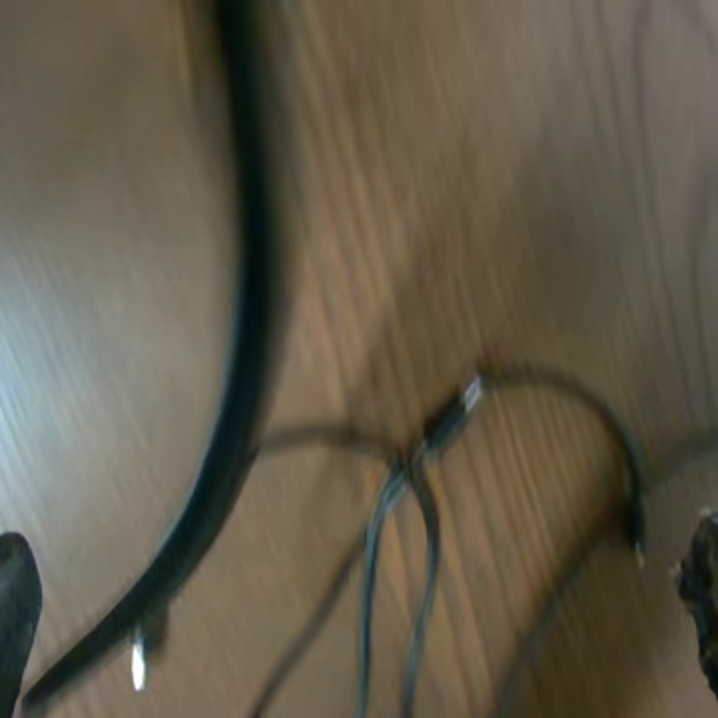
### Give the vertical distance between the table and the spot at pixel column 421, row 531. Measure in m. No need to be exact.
It's 0.00 m up.

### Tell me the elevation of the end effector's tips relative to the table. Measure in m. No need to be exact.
The drop is 0.21 m.

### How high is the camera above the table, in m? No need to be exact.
The camera is at 0.30 m.

